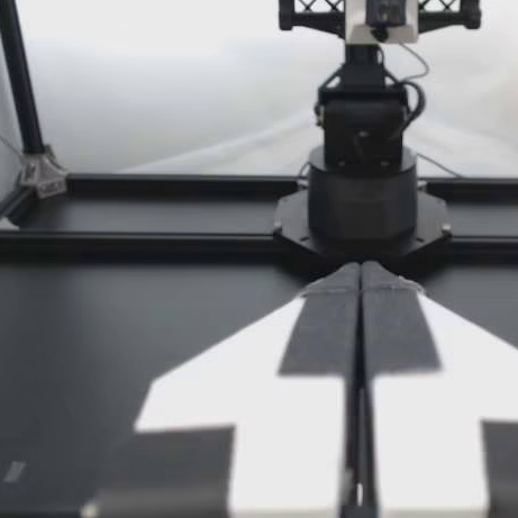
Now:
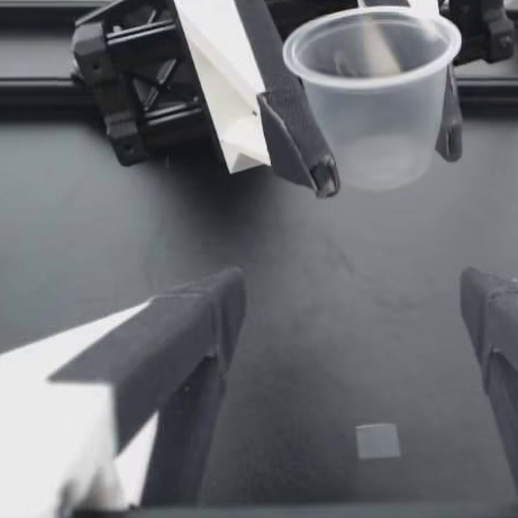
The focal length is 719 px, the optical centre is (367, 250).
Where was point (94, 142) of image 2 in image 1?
[288, 277]
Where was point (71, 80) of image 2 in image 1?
[268, 234]
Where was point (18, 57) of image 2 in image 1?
[224, 216]
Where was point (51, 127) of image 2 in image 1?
[256, 266]
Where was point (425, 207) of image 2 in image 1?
out of view
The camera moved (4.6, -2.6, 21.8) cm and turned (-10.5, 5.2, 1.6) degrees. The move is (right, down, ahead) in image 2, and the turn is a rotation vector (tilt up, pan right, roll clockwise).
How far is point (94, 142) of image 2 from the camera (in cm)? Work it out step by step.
Match in image 1: (288, 277)
Lens distortion: small
Corrected for the turn = (288, 277) rotated by (10.5, -5.2, -1.6) degrees = (219, 147)
Parallax in x = 219 - 94 = 125 px
Pixels from centre = 219 - 367 = -148 px
Depth = (focal length * move right - pixels from centre * move ahead) / parallax = (719 * 4.6 - (-148) * 21.8) / 125 = (3307.4 - (-3226.4)) / 125 = 6533.8 / 125 = 52.3 cm
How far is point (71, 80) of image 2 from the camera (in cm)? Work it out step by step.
Match in image 1: (268, 234)
Lens distortion: small
Corrected for the turn = (268, 234) rotated by (10.5, -5.2, -1.6) degrees = (195, 102)
Parallax in x = 195 - 71 = 124 px
Pixels from centre = 195 - 367 = -172 px
Depth = (focal length * move right - pixels from centre * move ahead) / parallax = (719 * 4.6 - (-172) * 21.8) / 124 = (3307.4 - (-3749.6)) / 124 = 7057 / 124 = 56.9 cm
